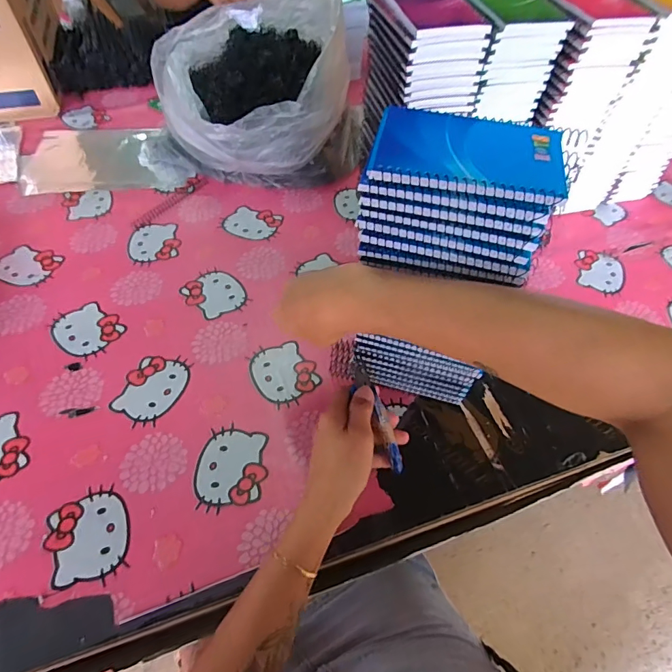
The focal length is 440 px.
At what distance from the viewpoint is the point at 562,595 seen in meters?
1.194

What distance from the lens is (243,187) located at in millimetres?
734

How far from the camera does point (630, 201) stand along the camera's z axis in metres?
0.738

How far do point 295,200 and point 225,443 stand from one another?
418 millimetres

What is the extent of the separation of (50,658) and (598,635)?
1.341m

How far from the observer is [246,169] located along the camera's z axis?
0.702m

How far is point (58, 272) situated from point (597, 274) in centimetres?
78.0

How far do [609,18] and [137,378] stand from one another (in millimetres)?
655

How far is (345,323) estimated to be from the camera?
0.326 metres

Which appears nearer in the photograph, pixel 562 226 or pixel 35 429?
pixel 35 429

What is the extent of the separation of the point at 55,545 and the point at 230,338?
0.900 feet

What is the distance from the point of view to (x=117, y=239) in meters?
0.660

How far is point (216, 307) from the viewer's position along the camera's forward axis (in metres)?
0.586

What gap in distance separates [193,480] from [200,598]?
0.360 feet

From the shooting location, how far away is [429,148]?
312 mm

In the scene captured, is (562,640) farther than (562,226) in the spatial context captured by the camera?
Yes

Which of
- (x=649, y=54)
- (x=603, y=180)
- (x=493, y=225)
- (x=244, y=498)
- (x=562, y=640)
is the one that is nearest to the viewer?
(x=493, y=225)

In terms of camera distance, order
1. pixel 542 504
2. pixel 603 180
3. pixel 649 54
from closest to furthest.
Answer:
pixel 649 54
pixel 603 180
pixel 542 504

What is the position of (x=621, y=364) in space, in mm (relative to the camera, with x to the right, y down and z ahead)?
(165, 17, 247)

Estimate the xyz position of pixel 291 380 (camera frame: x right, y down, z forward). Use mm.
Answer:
(-54, 54, 523)

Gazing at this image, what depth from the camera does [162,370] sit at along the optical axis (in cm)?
52.9

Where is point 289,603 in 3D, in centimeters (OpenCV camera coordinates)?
(-3.7, 21.3, 34.4)
